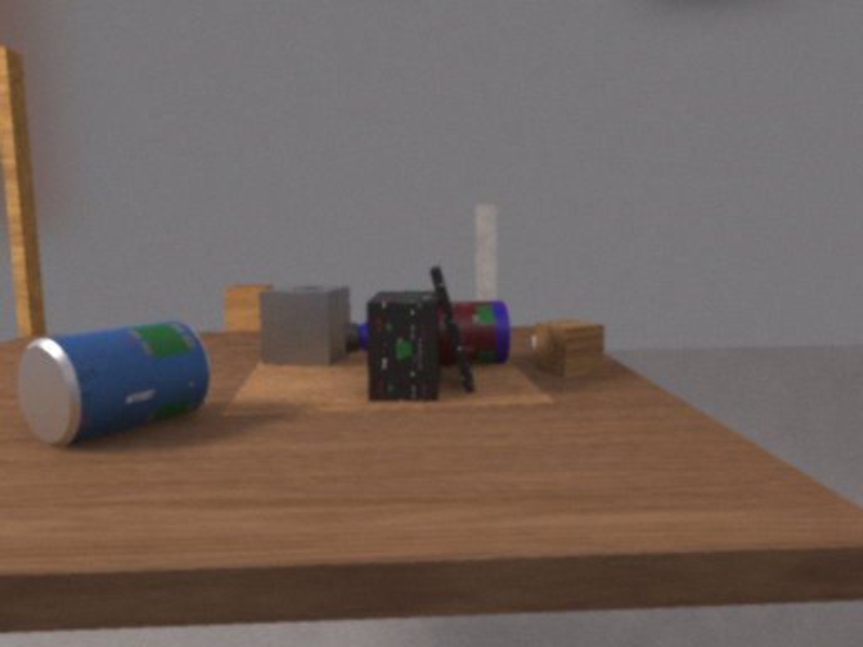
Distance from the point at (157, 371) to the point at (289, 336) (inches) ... 9.8 inches
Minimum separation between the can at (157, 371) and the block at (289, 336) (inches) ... 7.0 inches
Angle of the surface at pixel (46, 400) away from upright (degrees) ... 0°
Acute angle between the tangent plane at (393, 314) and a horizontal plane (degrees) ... 90°
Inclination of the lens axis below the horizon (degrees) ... 8°
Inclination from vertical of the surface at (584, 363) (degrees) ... 0°
